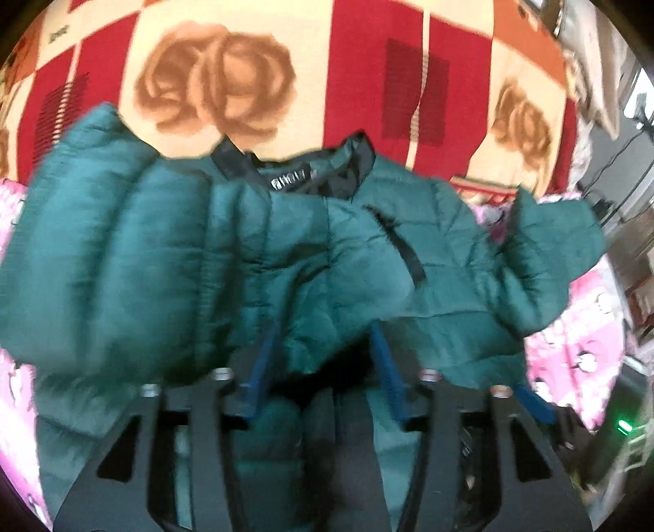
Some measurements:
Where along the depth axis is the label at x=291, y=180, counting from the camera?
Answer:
The camera is 230 mm from the label at x=291, y=180.
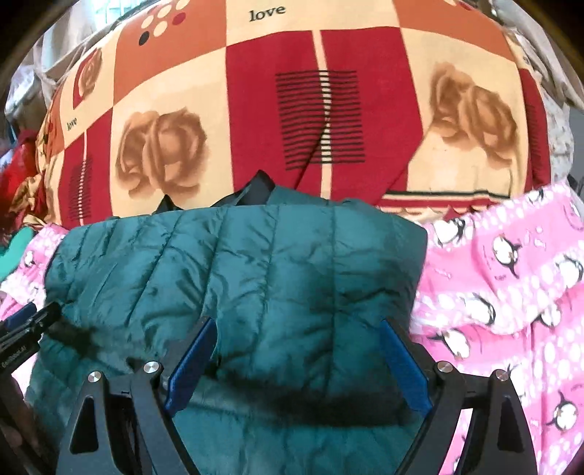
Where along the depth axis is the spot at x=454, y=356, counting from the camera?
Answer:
The camera is 166 mm from the spot at x=454, y=356.
